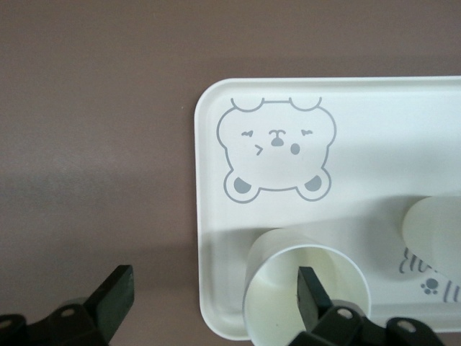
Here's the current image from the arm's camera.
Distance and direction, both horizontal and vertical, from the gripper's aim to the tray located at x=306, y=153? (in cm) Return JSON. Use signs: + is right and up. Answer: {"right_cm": 7.4, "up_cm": 7.5}
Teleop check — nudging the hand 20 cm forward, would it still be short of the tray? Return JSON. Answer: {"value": false}
